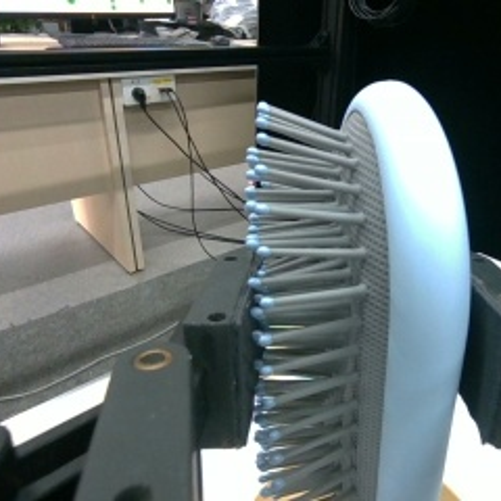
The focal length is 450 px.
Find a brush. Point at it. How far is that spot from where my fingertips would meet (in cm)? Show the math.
Where the fingertips would meet: pixel (351, 281), depth ≈ 11.4 cm
Brush: pixel (358, 236), depth ≈ 9.2 cm
Ahead = object depth - fingertip depth = 9.2 - 11.4 = -2.2 cm
Right of the fingertips ≈ 0.0 cm
Down from the fingertips ≈ -1.0 cm
Straight-line distance = √(ahead² + right² + down²) = √((-2.2)² + 0.0² + (-1.0)²) = 2.4 cm
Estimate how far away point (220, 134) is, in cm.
165.2
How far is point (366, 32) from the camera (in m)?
1.20
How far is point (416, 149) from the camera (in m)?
0.08
